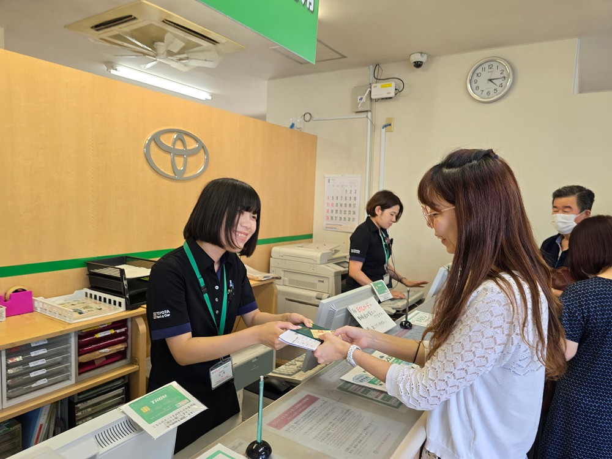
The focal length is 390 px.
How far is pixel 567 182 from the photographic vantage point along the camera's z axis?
10.6ft

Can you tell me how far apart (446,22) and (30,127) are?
295 cm

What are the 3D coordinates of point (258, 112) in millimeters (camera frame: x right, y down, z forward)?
(-859, -2122, 7000)

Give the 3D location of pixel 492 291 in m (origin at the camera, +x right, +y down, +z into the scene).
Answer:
(0.43, 0.14, 0.90)

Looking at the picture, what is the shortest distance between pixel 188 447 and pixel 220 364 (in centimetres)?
29

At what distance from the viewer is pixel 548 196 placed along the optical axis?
3309mm

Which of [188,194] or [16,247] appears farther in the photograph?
[188,194]

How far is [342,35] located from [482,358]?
3.13 m

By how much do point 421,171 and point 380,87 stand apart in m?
0.95

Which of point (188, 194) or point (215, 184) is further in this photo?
point (188, 194)

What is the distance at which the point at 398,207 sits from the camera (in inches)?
113

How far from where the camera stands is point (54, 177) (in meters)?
2.30

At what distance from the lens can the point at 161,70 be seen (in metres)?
4.42

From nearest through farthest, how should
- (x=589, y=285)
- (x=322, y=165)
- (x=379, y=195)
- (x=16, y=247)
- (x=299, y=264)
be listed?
(x=589, y=285), (x=16, y=247), (x=379, y=195), (x=299, y=264), (x=322, y=165)

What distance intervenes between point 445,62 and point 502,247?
328 cm

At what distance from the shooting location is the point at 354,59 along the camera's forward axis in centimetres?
389

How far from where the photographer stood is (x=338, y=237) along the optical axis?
447 centimetres

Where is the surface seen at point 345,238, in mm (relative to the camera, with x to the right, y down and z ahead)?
(452, 109, 4426)

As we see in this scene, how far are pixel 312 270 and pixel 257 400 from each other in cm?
199

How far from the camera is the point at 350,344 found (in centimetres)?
127

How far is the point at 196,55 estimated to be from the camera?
10.9ft

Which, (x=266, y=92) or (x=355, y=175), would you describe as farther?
(x=266, y=92)

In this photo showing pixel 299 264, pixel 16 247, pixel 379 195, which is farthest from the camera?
pixel 299 264
